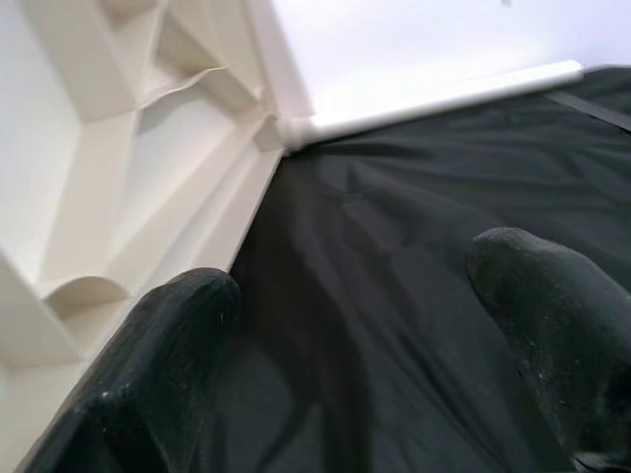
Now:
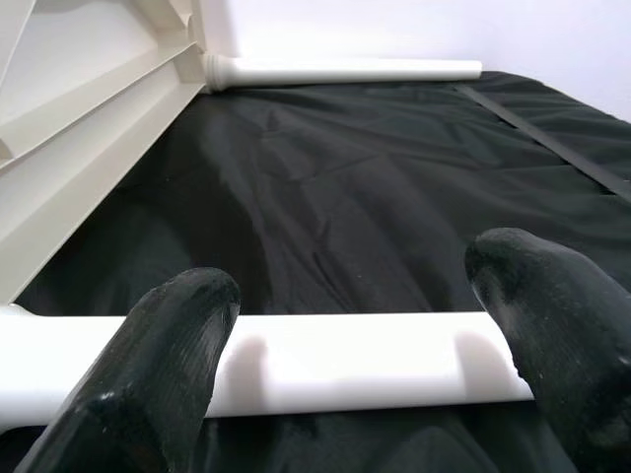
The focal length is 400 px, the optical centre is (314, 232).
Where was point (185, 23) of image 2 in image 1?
[258, 97]
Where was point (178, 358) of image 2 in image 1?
on the gripper
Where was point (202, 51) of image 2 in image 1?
[277, 118]
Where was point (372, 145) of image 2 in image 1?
[466, 195]
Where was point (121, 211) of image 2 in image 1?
hidden
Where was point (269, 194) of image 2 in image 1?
[359, 278]
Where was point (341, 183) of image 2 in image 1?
[437, 253]
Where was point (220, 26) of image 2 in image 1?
[290, 91]
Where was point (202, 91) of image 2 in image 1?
[282, 155]
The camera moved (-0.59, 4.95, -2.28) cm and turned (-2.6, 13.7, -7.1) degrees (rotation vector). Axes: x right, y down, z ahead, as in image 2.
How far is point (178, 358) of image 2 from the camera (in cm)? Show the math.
Match in image 1: it moves with the camera, so can't triangulate
Depth by eye ≈ 6.9 cm
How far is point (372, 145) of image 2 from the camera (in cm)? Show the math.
Match in image 1: (466, 195)
Lens distortion: small
With the camera's turn undone = (466, 195) rotated by (2.6, -13.7, 7.1) degrees = (369, 192)
Parallax in y = 192 - 145 = 47 px
Pixels from centre = 192 - 232 = -40 px
Depth = (focal length · move down - pixels from centre · move ahead) / parallax = (400 · 4.95 - (-40) · (-2.28)) / 47 = (1980 - 91.2) / 47 = 1888.8 / 47 = 40.2 cm
